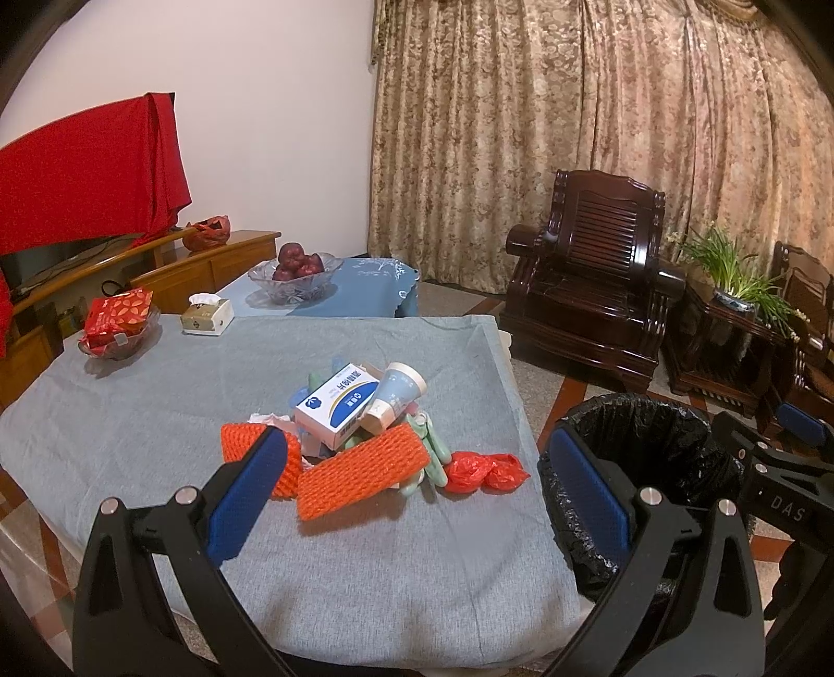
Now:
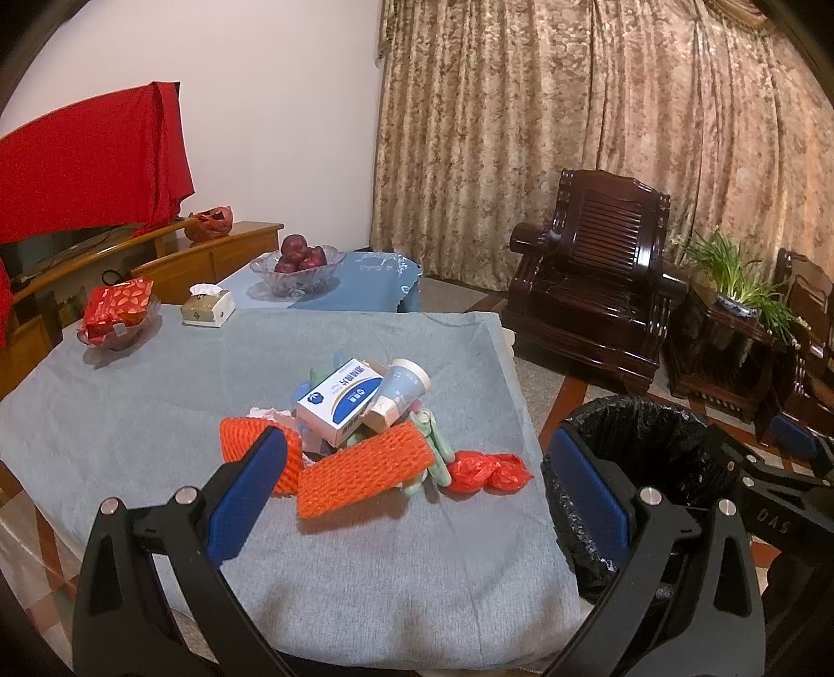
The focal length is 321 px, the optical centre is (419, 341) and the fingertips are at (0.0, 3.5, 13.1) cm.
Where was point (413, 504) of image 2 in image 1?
[411, 505]
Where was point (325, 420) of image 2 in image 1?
[323, 424]
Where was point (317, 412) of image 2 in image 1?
[315, 416]
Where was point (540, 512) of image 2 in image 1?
[538, 511]
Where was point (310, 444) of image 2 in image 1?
[309, 448]
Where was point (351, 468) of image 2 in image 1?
[349, 470]
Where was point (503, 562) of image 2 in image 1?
[502, 561]
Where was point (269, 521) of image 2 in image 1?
[270, 522]
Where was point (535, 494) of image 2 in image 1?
[532, 493]
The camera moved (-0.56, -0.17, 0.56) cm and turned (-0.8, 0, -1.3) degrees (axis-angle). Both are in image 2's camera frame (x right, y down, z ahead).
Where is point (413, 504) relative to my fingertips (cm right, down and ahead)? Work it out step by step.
Match in image 1: (411, 505)
Lens distortion: small
With the camera's turn undone = (411, 505) rotated by (0.8, 0, 1.3) degrees = (407, 499)
Disparity in x = 407 − 413 = -6 px, too small to triangulate
Depth ≈ 30.4 cm
Right of the camera ≈ -0.7 cm
Down from the camera ≈ 17.0 cm
Offset = (right, down, depth) − fingertips = (-0.7, 17.0, 30.4) − (0.0, 3.5, 13.1) = (-0.7, 13.5, 17.3) cm
Between the fingers? no
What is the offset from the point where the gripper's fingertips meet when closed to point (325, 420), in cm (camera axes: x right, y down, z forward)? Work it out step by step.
Match in image 1: (323, 424)
Lens distortion: small
With the camera's turn undone = (323, 424) rotated by (0.8, 0, 1.3) degrees = (322, 417)
Disparity in x = 322 − 325 = -3 px, too small to triangulate
Depth ≈ 30.4 cm
Right of the camera ≈ -9.4 cm
Down from the camera ≈ 7.9 cm
Offset = (right, down, depth) − fingertips = (-9.4, 7.9, 30.4) − (0.0, 3.5, 13.1) = (-9.4, 4.4, 17.3) cm
Between the fingers? no
